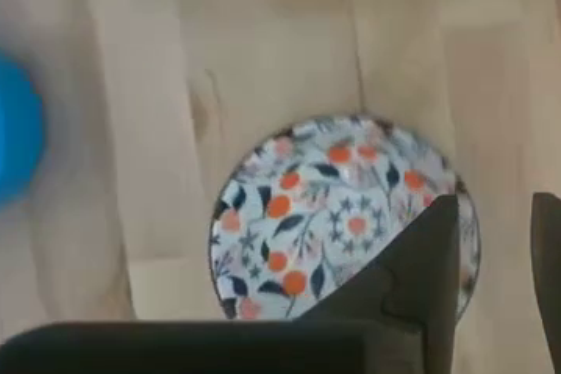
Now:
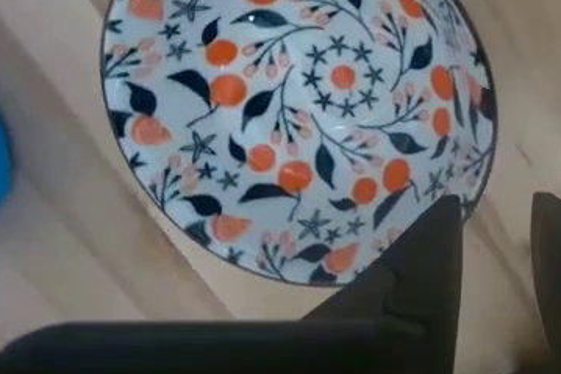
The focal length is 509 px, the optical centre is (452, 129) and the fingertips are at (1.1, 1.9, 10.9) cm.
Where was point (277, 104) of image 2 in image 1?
[302, 226]
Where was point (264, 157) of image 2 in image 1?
[279, 261]
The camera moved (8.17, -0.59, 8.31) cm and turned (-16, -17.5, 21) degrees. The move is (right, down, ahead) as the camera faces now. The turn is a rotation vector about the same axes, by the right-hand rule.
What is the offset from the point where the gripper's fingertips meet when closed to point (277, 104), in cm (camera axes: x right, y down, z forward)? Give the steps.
Match in image 1: (302, 226)
Lens distortion: small
Corrected for the turn = (302, 226) rotated by (16, 17.5, -21) degrees = (477, 101)
Disparity in x = 477 - 277 = 200 px
Pixels from centre = 477 - 452 = 25 px
Depth = (focal length * move right - pixels from centre * move ahead) / disparity = (509 * 8.17 - 25 * 8.31) / 200 = (4158.53 - 207.75) / 200 = 3950.78 / 200 = 19.8 cm
Right of the camera = (x - centre x) * depth / focal length = (277 - 452) * 19.8 / 509 = -6.8 cm
Down from the camera = (y - centre y) * depth / focal length = (104 - 129) * 19.8 / 509 = -1.0 cm
From the fingertips = (right, down, depth) - fingertips = (-6.8, -1.0, 19.8) - (1.1, 1.9, 10.9) = (-7.9, -2.9, 8.9) cm
Between the fingers? no
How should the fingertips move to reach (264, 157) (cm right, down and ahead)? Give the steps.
Match in image 1: (279, 261)
Lens distortion: small
Corrected for the turn = (279, 261) rotated by (16, 17.5, -21) degrees = (470, 137)
Disparity in x = 470 - 264 = 206 px
Pixels from centre = 470 - 452 = 18 px
Depth = (focal length * move right - pixels from centre * move ahead) / disparity = (509 * 8.17 - 18 * 8.31) / 206 = (4158.53 - 149.58) / 206 = 4008.95 / 206 = 19.5 cm
Right of the camera = (x - centre x) * depth / focal length = (264 - 452) * 19.5 / 509 = -7.2 cm
Down from the camera = (y - centre y) * depth / focal length = (157 - 129) * 19.5 / 509 = 1.1 cm
From the fingertips = (right, down, depth) - fingertips = (-7.2, 1.1, 19.5) - (1.1, 1.9, 10.9) = (-8.3, -0.8, 8.6) cm
Between the fingers? no
